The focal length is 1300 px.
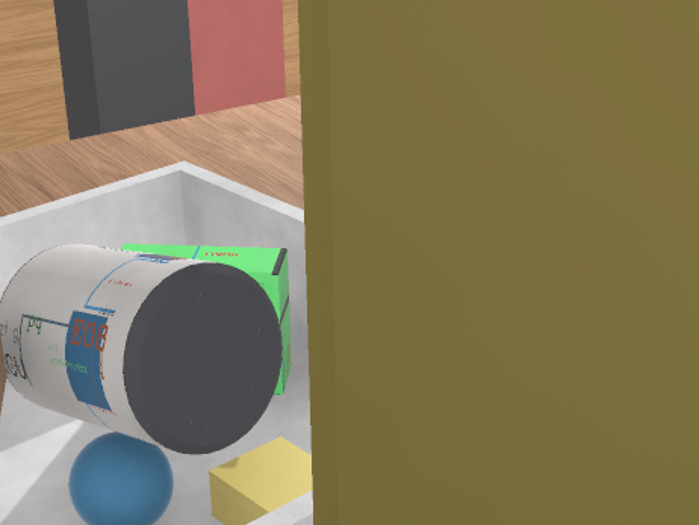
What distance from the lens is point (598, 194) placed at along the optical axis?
23.5 centimetres

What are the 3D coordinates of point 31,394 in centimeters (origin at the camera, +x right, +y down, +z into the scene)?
(-13.4, 5.5, 54.0)

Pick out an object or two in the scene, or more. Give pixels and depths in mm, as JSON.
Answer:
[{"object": "can", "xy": [142, 344], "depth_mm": 467}, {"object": "ball", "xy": [120, 484], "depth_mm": 506}]

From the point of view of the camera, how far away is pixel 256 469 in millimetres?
533

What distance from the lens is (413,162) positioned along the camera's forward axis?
252 mm

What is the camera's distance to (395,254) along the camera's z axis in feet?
0.859

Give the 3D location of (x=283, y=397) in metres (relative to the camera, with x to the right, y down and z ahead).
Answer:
(-0.032, 0.066, 0.631)

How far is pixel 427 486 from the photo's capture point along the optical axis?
28.1 centimetres

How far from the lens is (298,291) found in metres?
0.665

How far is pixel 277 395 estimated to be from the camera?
632 mm

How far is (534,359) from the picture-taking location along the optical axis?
0.836 ft
